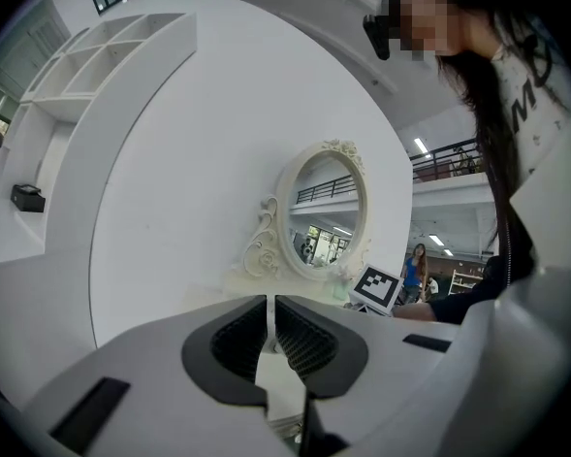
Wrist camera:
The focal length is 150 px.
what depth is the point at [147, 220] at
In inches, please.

It's 15.8 in away.

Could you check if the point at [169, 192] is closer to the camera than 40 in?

yes

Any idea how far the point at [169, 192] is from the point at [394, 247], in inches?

Looks like 48.6 in.

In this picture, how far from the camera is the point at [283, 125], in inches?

21.8 in from the camera.

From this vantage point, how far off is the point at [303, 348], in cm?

7.6 cm.

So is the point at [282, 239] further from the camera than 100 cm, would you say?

no

